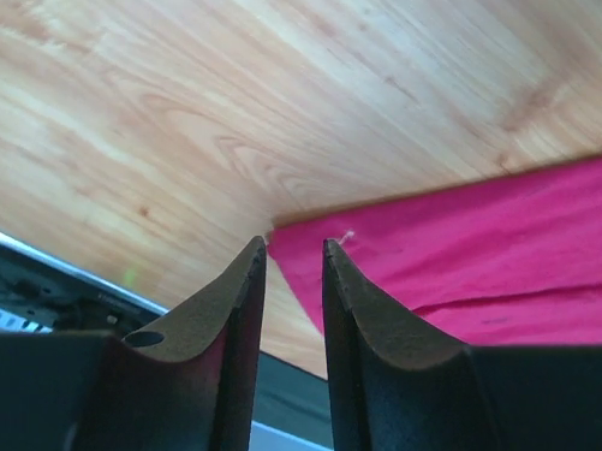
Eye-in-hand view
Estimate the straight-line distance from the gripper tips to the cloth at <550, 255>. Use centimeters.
20.8 centimeters.
